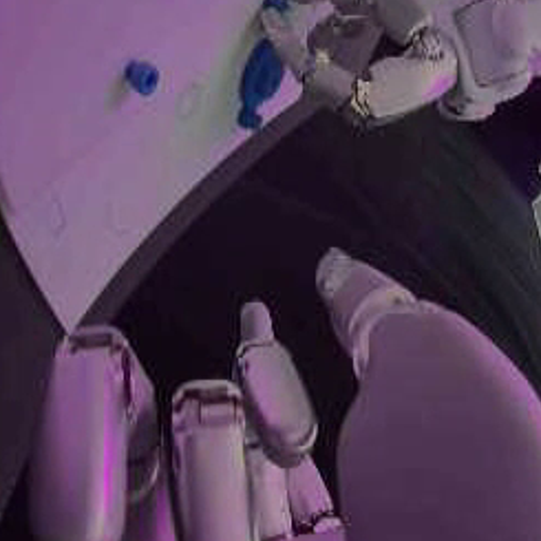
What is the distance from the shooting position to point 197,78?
0.707ft

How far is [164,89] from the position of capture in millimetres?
190

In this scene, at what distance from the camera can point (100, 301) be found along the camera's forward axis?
0.266m

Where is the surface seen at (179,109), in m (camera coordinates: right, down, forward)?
(-0.071, -0.099, 0.218)

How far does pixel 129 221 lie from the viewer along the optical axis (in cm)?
23.1

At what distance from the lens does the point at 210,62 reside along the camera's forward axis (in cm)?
21.7

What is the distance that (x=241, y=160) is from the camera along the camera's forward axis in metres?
0.446

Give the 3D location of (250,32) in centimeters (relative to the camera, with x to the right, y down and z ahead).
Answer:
(-2.5, -16.4, 23.6)

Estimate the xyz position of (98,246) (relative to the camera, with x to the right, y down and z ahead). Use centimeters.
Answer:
(-12.7, -1.9, 20.6)

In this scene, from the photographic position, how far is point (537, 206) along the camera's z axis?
2071 mm

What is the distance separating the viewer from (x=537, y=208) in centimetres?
207.0

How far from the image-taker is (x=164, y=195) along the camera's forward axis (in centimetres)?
26.4
